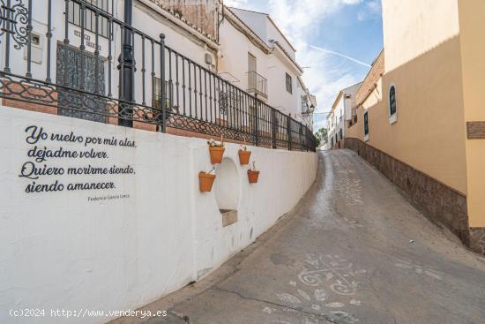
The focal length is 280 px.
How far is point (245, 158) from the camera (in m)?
4.86
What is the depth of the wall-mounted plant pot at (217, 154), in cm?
393.4
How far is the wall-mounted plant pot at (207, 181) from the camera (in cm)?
366.3
